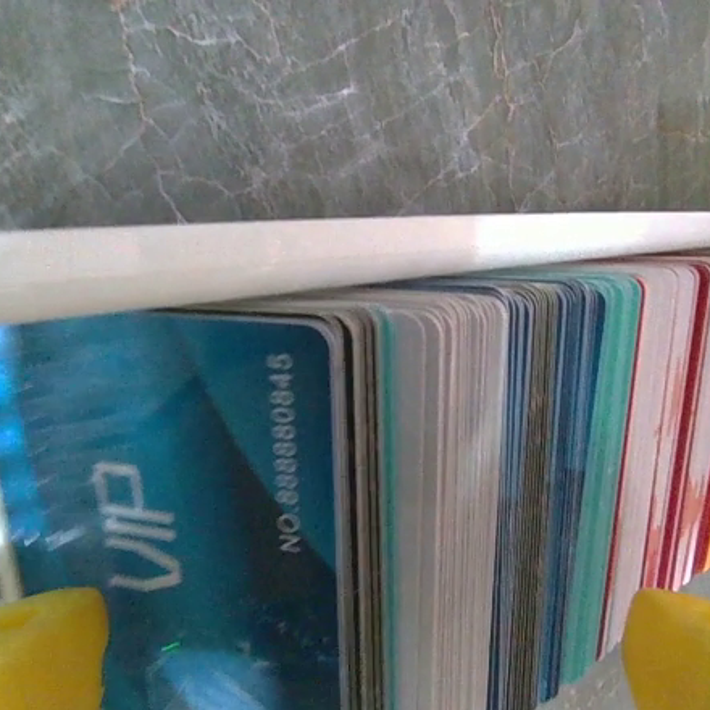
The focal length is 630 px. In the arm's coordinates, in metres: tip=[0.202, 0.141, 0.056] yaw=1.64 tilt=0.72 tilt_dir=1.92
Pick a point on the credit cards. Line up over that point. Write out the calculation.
Credit cards: at (489, 517)
Spot straight below the gripper: (368, 619)
Offset right in the picture ≈ 0.019 m
Offset up in the picture ≈ 0.013 m
Picture right, in the arm's axes = (cos(yaw), sin(yaw)) = (cos(1.64), sin(1.64)) = (-0.069, 0.998)
Picture up, in the arm's axes = (-sin(yaw), cos(yaw)) = (-0.998, -0.069)
Move = offset right × picture right + offset up × picture up = 0.019 × (-0.069, 0.998) + 0.013 × (-0.998, -0.069) = (-0.014, 0.018) m
Goal = tip + move = (0.202, 0.141) + (-0.014, 0.018) = (0.188, 0.159) m
Length of the move = √((-0.014)² + 0.018²) = 0.023 m
Lined up to begin with (within 0.02 m)? 0.023 ≥ 0.02, so no
